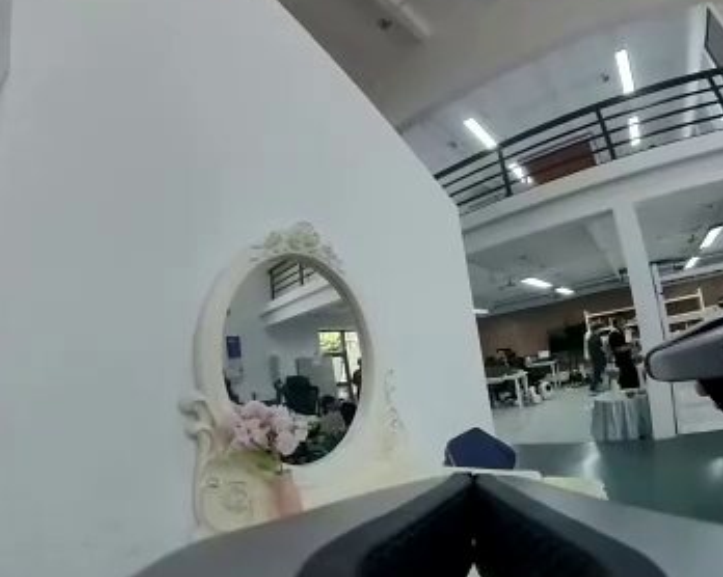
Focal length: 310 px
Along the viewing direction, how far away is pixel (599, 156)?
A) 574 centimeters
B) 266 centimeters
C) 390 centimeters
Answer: B) 266 centimeters
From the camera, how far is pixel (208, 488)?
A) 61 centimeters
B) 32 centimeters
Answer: A) 61 centimeters
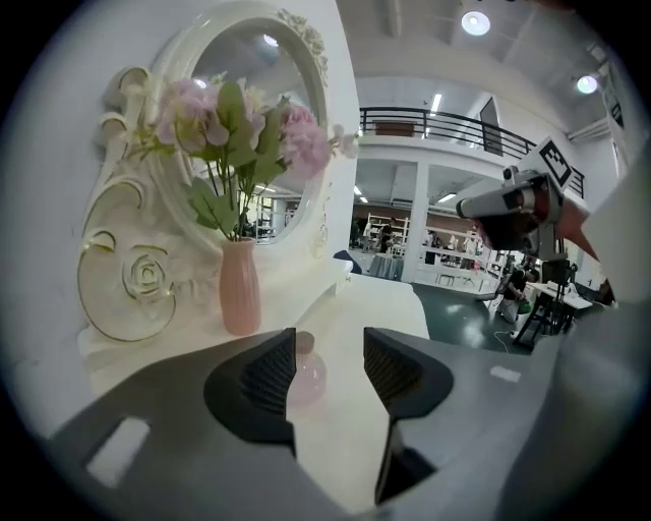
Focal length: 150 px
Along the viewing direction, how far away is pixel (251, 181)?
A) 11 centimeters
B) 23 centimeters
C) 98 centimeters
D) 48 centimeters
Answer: A) 11 centimeters
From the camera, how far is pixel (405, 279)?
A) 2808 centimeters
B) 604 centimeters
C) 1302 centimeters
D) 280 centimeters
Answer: D) 280 centimeters
